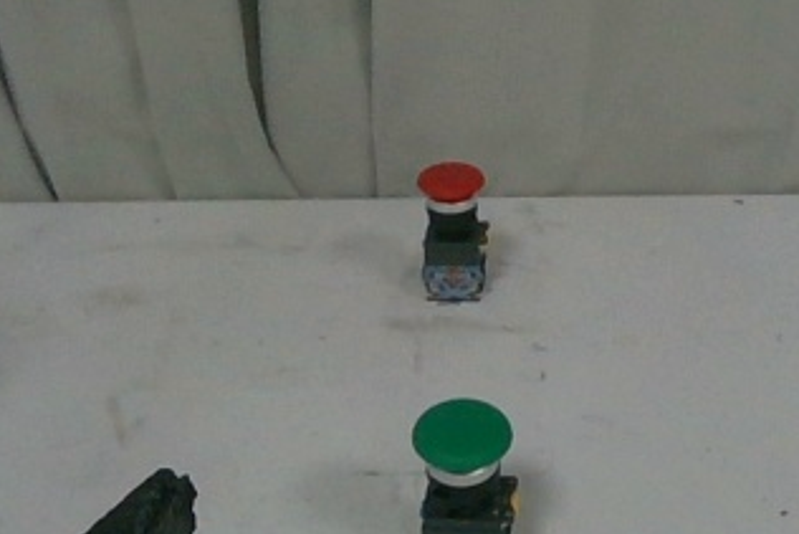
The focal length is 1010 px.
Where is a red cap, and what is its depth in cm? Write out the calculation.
Location: (448, 183)
Endpoints: (418, 183), (484, 183)
Size in the image = 484 - 418 = 66 px
Physical size ~ 3.7 cm
Distance from the camera = focal length * physical size / size in the image = 1010 * 3.7 / 66 = 56.6 cm
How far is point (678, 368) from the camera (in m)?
0.538
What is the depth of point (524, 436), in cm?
49.4
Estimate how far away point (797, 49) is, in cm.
62.6
